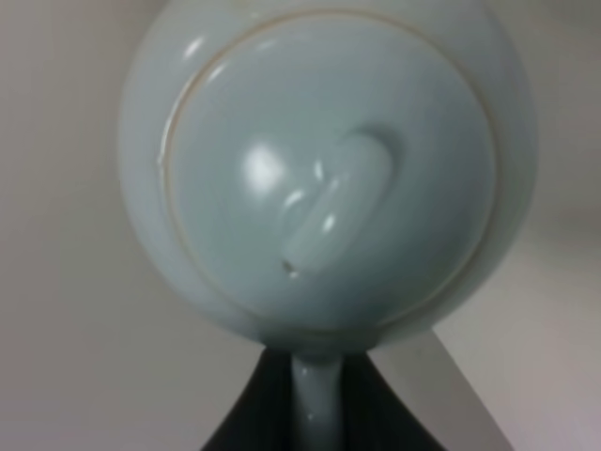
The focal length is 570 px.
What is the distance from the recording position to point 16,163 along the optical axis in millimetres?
294

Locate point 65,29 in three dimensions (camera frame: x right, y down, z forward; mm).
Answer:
(-118, -97, 291)

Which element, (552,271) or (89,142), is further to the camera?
(89,142)

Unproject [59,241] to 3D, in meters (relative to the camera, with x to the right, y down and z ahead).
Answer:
(-0.124, 0.009, 0.298)

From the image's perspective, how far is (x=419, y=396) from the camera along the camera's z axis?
30.0 centimetres

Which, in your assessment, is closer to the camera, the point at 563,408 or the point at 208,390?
the point at 563,408

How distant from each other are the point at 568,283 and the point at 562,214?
31 millimetres

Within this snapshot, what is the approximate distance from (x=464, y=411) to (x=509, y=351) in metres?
0.05

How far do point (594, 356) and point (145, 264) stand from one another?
212 mm

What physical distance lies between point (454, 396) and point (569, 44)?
0.615 feet

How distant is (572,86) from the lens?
178 millimetres

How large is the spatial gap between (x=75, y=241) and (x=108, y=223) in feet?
0.07

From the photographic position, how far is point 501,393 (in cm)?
28.4

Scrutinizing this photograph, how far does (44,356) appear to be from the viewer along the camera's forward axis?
303mm

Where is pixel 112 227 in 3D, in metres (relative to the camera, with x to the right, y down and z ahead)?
(-0.097, 0.003, 0.297)

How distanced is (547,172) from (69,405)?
0.852ft

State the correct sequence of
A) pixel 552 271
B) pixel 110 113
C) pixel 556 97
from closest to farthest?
pixel 556 97 < pixel 552 271 < pixel 110 113

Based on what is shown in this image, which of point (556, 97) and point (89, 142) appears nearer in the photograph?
point (556, 97)

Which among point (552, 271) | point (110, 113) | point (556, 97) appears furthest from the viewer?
point (110, 113)

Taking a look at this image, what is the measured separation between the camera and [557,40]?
6.84 inches

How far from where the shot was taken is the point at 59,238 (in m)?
0.30

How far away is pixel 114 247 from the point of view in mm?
298

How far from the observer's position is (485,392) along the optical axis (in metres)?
0.29
